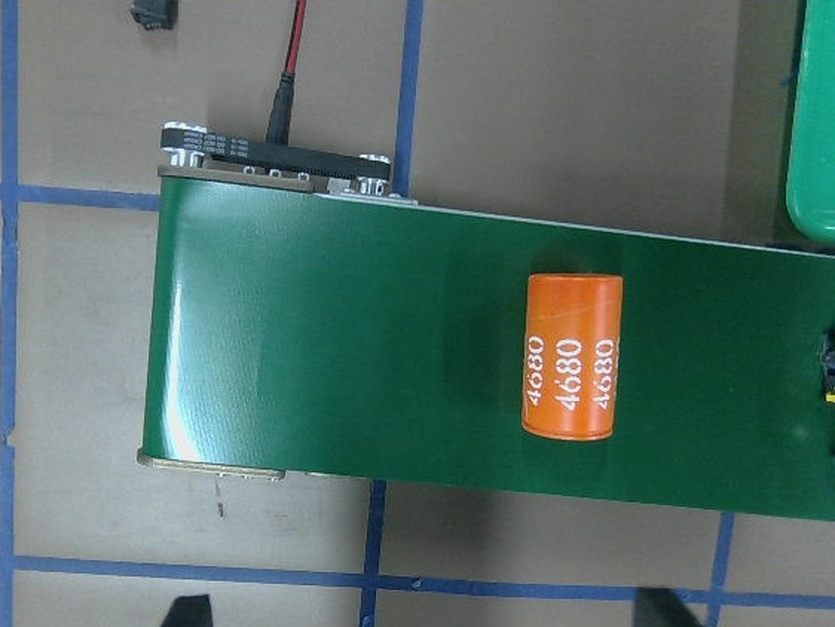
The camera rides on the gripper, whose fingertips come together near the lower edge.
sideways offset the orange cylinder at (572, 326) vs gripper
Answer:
Approximately 3.3 inches to the right.
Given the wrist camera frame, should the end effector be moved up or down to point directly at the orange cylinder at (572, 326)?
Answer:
Camera frame says up.
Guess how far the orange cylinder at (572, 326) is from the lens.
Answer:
Maybe 12.7 inches.
